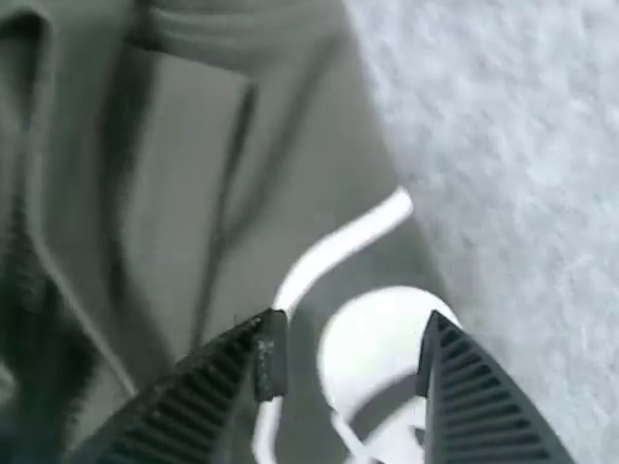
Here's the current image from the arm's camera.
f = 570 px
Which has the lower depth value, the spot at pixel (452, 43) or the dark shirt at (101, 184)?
dark shirt at (101, 184)
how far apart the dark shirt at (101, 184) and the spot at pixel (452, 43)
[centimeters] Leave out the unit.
9.4
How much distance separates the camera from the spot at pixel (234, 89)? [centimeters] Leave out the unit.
12.4
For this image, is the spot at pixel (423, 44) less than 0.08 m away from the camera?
No.
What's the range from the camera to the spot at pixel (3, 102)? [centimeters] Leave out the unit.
11.3
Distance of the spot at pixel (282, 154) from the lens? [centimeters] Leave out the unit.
12.7
